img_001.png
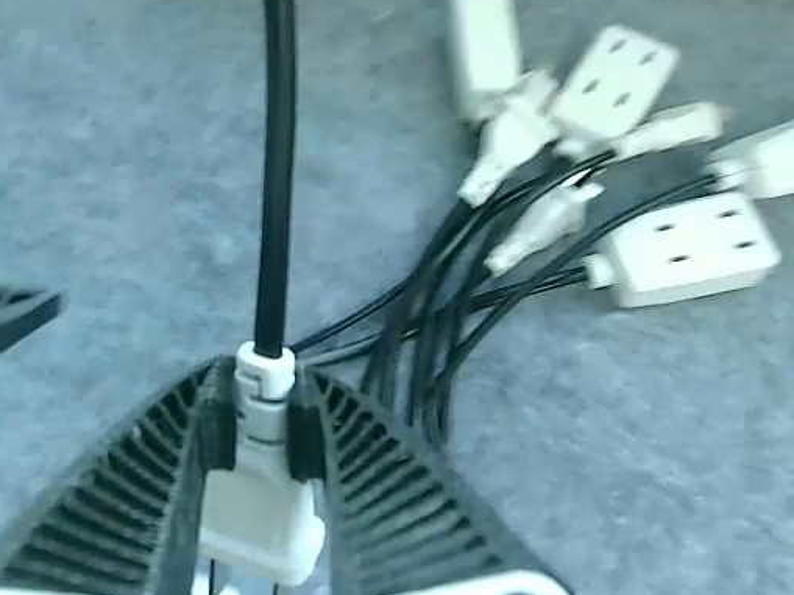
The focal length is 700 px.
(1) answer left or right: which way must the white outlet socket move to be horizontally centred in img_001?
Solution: Left.
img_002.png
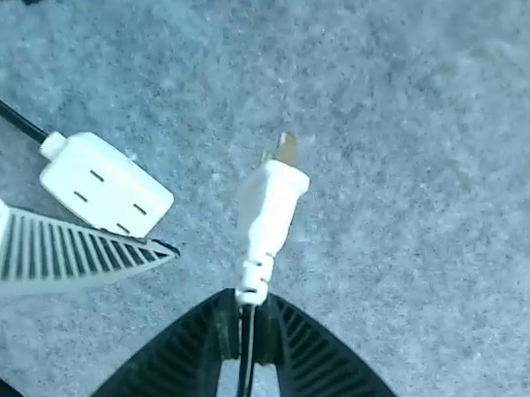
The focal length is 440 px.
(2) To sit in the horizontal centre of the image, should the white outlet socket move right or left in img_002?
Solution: Right.
